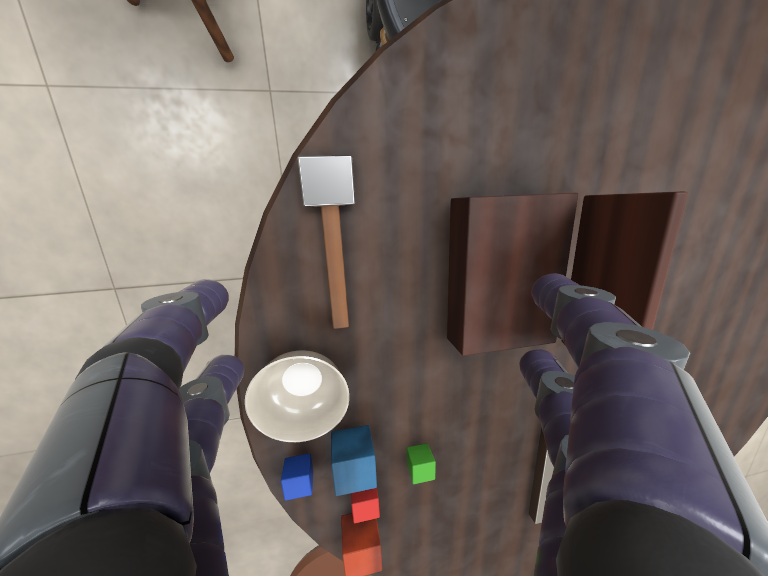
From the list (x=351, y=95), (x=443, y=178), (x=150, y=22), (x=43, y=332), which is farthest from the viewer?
(x=43, y=332)

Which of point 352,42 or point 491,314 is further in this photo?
point 352,42

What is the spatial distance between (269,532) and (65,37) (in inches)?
79.40

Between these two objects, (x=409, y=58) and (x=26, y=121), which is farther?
(x=26, y=121)

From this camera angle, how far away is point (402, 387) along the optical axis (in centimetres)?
36.4

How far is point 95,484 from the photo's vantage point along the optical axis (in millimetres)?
40

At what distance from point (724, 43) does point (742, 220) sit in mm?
229

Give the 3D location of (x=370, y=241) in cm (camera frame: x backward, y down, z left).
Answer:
(-30.4, -5.0, 1.5)

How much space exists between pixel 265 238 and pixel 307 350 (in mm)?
133

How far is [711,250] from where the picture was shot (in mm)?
397

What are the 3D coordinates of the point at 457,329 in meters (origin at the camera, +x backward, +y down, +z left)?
(-0.319, 0.047, -0.084)

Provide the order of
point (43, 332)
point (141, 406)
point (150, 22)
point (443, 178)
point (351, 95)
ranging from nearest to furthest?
point (141, 406) < point (351, 95) < point (443, 178) < point (150, 22) < point (43, 332)

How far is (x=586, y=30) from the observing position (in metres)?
0.28

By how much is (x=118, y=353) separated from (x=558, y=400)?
0.500 feet

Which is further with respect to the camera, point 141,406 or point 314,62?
point 314,62

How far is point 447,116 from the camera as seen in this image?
283 millimetres

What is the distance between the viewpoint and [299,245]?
29.1 cm

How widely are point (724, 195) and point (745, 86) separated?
12.6 cm

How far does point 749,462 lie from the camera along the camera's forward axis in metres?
2.03

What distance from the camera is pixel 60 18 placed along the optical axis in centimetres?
75.8

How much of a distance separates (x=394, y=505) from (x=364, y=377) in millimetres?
229

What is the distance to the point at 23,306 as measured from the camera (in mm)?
927

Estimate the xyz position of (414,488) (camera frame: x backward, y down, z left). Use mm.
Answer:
(-417, 299, -45)
